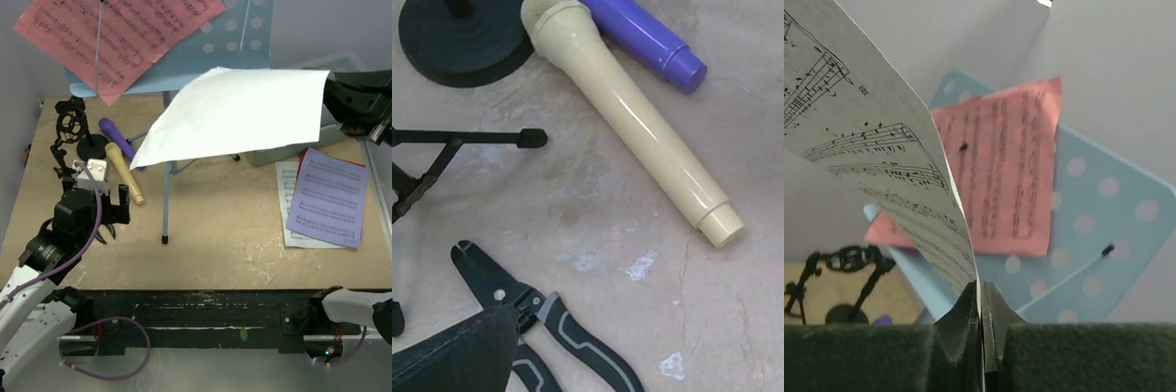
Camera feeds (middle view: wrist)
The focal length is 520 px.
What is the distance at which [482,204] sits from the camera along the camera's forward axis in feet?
1.28

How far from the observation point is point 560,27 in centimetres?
38.7

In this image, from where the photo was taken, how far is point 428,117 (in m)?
0.43

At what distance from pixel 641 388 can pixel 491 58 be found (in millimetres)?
270

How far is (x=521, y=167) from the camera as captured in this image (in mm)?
397

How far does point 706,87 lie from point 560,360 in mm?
228

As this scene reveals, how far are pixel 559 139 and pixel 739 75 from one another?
14.7 centimetres

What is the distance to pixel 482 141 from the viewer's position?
0.37 meters

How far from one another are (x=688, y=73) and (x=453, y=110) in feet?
0.60

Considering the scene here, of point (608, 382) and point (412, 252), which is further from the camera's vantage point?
point (412, 252)

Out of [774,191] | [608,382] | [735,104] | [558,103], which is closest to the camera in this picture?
[608,382]

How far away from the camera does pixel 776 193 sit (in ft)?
1.16

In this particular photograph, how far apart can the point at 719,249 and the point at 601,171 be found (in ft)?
0.34

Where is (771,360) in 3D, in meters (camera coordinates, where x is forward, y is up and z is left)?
(0.310, -0.106, -0.118)

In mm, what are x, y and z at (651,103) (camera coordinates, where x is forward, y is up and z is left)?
(367, 65, -46)

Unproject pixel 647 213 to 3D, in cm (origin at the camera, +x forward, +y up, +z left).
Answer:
(36.5, -1.3, -4.3)

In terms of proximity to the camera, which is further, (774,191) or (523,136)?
(523,136)

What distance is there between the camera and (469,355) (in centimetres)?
12.1

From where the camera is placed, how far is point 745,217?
35.0 cm

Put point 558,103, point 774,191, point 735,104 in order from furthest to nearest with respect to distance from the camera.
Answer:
point 558,103
point 735,104
point 774,191

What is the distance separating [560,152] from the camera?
1.302 ft

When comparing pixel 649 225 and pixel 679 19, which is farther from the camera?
pixel 679 19

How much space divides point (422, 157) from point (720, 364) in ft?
0.86
